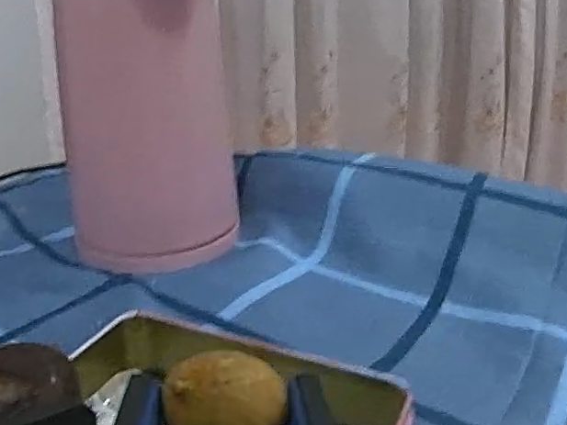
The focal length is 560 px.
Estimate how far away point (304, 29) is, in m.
1.102
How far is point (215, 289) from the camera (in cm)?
38.8
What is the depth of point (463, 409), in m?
0.264
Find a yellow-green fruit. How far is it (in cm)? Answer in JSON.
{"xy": [222, 399], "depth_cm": 10.6}
